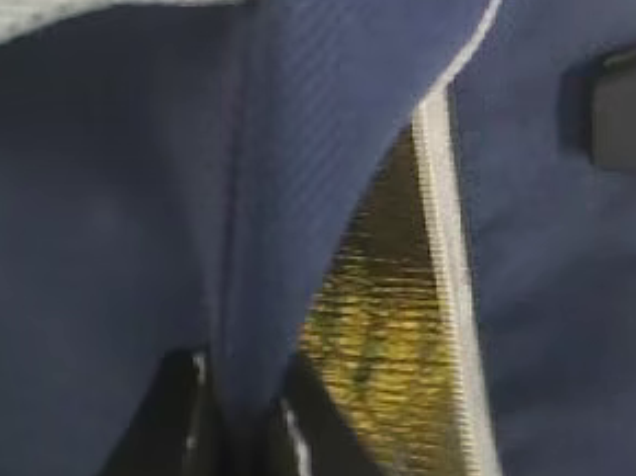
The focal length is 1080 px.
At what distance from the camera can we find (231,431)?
10.2 centimetres

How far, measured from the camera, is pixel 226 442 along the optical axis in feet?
0.339

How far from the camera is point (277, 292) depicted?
10.0 cm

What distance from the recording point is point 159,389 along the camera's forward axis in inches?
4.16
